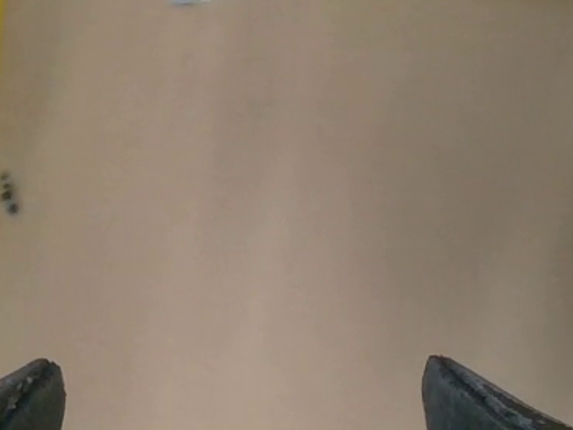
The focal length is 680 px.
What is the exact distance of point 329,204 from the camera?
0.256m

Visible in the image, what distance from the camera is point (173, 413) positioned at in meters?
0.294

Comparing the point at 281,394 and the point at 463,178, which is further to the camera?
the point at 281,394

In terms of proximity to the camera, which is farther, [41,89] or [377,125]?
[41,89]

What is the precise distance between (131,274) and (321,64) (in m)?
0.127

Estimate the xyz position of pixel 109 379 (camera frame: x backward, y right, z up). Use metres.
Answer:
(-0.312, -0.084, -0.078)

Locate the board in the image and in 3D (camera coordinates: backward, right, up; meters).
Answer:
[242,370], at (-0.278, -0.019, -0.065)

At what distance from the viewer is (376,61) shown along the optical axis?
0.801 ft

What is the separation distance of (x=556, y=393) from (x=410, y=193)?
8.2 cm

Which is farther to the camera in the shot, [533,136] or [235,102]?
[235,102]

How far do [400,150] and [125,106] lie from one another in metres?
0.129

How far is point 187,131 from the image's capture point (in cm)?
28.5

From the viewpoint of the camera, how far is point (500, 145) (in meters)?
0.225

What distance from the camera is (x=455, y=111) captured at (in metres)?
0.232

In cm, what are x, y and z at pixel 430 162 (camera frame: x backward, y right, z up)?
(-23.6, 4.9, 1.8)

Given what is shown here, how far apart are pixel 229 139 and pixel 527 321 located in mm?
132

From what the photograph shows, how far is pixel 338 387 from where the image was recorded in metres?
0.257

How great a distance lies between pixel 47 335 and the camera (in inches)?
13.10
